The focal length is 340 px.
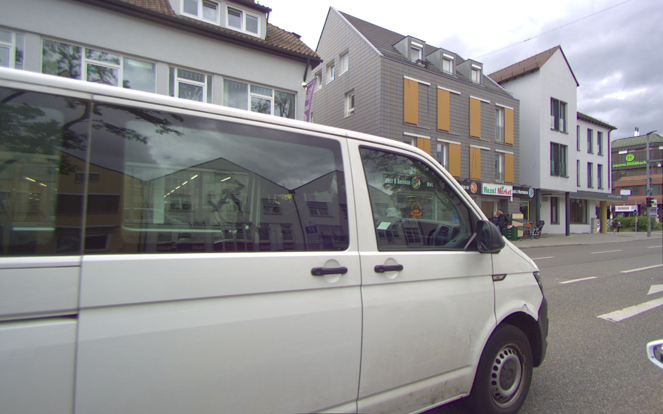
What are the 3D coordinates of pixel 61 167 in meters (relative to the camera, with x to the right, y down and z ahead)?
(-1.00, -0.15, 1.24)

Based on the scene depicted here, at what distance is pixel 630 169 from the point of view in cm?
6345

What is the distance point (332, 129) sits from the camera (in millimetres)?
1697

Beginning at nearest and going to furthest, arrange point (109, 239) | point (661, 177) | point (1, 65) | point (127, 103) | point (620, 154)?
point (1, 65) < point (127, 103) < point (109, 239) < point (661, 177) < point (620, 154)

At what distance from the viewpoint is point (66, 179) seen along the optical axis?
47.1 inches

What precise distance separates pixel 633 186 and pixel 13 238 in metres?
78.2

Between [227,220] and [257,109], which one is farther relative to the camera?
[227,220]

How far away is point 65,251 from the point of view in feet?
8.32

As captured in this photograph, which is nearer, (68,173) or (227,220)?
(68,173)

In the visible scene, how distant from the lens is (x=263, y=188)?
5.34ft

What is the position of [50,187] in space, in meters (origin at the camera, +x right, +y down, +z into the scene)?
(-1.02, -0.07, 1.22)

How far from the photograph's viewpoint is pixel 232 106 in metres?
1.49

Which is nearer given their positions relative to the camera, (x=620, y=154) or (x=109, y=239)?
(x=109, y=239)

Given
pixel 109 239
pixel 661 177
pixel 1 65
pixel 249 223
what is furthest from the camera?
pixel 661 177

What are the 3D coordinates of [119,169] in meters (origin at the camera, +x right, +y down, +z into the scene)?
(-0.82, -0.15, 1.31)

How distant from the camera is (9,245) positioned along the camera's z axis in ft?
7.69

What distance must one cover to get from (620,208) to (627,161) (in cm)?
1009

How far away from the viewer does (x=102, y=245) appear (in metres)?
2.67

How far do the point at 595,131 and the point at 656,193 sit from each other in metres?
34.3

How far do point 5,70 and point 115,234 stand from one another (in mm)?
1833

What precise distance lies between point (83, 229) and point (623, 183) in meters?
78.5

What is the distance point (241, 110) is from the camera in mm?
1422

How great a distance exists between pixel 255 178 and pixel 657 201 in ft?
252
